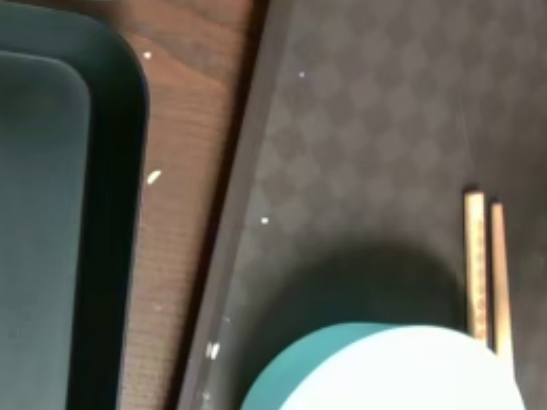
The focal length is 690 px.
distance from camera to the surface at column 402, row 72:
28.8 cm
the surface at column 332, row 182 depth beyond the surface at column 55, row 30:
7.2 cm
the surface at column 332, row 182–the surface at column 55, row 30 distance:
12.3 cm
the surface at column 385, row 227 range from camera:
29.3 cm
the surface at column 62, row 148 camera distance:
23.4 cm
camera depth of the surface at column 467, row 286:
31.4 cm
